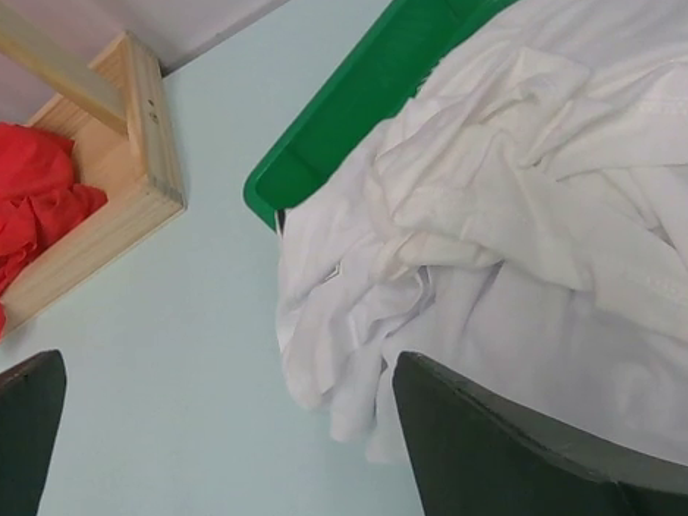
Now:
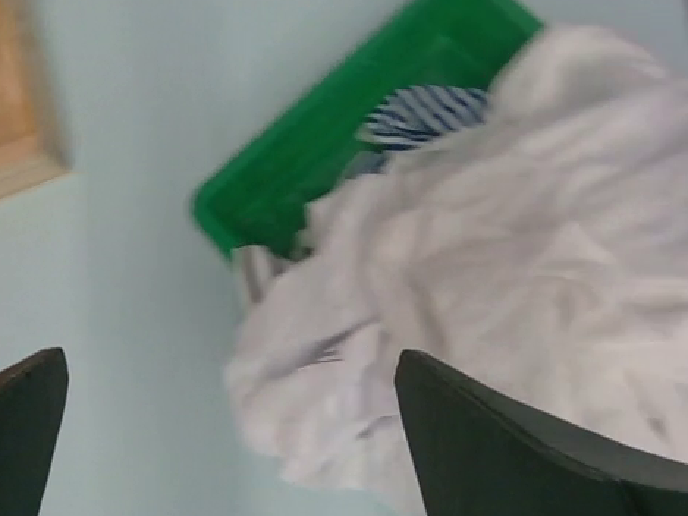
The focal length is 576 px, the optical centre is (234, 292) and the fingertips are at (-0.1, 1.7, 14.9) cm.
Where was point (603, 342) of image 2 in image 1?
[566, 148]
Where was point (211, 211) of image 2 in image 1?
[259, 193]
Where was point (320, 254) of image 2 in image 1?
[328, 183]
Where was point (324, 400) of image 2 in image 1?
[335, 318]
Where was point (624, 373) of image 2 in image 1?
[602, 177]
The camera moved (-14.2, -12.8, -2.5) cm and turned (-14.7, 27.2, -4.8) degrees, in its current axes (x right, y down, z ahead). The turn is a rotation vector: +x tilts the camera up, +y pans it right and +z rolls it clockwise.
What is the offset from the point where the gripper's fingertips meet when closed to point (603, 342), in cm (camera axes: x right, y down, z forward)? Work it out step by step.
Same point in image 1: (566, 148)
Lens distortion: small
Without the rotation = (566, 148) rotated by (14.7, -27.2, 4.8) degrees = (291, 26)
Parallax in y = 26 - 342 = -316 px
Pixels from centre = 26 - 292 = -266 px
Depth = (focal length * move down - pixels from centre * move ahead) / parallax = (576 * (-12.8) - (-266) * (-2.5)) / (-316) = (-7372.8 - 665) / (-316) = -8037.8 / (-316) = 25.4 cm
Right of the camera: about 16.5 cm
Down from the camera: about 2.2 cm
Offset = (right, down, depth) - fingertips = (16.5, 2.2, 25.4) - (-0.1, 1.7, 14.9) = (16.6, 0.5, 10.5) cm
Is that point where the fingertips would close? no
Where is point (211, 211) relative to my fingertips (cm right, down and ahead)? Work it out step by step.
Same point in image 1: (259, 193)
Lens distortion: small
Without the rotation = (259, 193) rotated by (14.7, -27.2, 4.8) degrees = (-26, -2)
Parallax in x = -26 - 211 = -237 px
Pixels from centre = -26 - 234 = -260 px
Depth = (focal length * move right - pixels from centre * move ahead) / parallax = (576 * (-14.2) - (-260) * (-2.5)) / (-237) = (-8179.2 - 650) / (-237) = -8829.2 / (-237) = 37.3 cm
Right of the camera = (x - centre x) * depth / focal length = (211 - 234) * 37.3 / 576 = -1.5 cm
Down from the camera = (y - centre y) * depth / focal length = (211 - 292) * 37.3 / 576 = -5.2 cm
Offset = (right, down, depth) - fingertips = (-1.5, -5.2, 37.3) - (-0.1, 1.7, 14.9) = (-1.4, -6.9, 22.4) cm
Is that point where the fingertips would close? no
